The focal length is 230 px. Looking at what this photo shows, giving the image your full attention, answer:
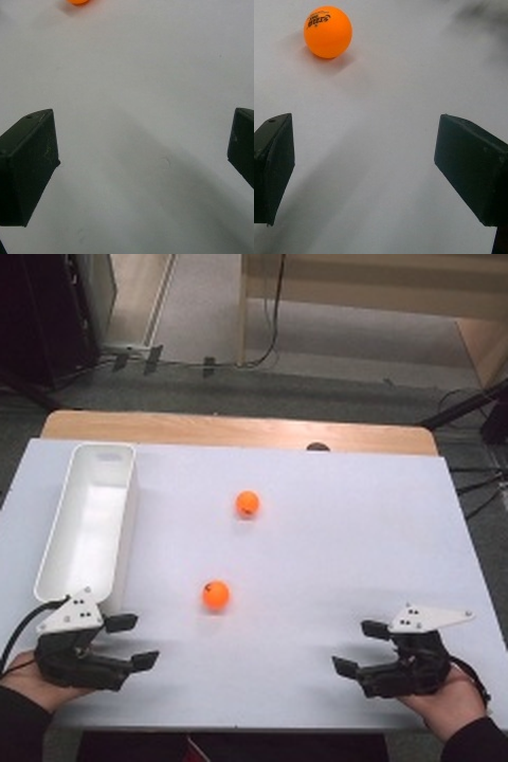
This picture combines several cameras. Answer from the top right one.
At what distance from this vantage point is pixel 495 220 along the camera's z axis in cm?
8.0

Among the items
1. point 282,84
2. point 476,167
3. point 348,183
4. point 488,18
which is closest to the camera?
point 476,167

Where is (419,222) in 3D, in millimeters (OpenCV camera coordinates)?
(23, 58, 144)

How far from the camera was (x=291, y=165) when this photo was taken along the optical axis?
94 millimetres

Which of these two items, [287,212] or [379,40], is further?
[379,40]

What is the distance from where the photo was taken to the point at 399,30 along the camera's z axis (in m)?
0.261

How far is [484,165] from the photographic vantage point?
0.081m

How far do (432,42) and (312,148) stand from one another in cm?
19.2

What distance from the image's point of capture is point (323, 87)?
177mm

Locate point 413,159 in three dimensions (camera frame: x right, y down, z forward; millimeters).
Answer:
(22, 23, 169)

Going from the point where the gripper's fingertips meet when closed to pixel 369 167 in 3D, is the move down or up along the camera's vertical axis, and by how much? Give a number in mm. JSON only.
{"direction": "down", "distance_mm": 25}

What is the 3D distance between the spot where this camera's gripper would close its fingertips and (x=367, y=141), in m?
0.053

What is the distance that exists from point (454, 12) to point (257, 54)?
0.890 feet

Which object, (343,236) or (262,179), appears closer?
(262,179)

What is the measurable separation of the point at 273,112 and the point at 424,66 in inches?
6.09

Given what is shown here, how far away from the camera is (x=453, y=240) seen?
14.6cm

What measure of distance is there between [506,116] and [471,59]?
3.08 inches

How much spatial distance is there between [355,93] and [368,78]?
0.023m

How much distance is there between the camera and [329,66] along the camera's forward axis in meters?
0.193

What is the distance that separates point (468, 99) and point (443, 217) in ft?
0.388

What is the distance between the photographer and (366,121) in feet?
0.569

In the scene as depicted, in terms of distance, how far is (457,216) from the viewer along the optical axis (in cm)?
15.6

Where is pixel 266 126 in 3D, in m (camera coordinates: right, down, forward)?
(-0.043, 0.000, 0.081)

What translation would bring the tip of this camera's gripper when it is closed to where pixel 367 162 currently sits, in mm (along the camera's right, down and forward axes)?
(0, 22, 43)

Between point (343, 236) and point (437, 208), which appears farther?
point (437, 208)

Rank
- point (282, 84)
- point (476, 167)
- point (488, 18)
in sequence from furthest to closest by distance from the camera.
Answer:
point (488, 18)
point (282, 84)
point (476, 167)

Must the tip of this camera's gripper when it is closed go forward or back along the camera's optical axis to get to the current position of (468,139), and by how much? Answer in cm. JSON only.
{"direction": "back", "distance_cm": 2.3}
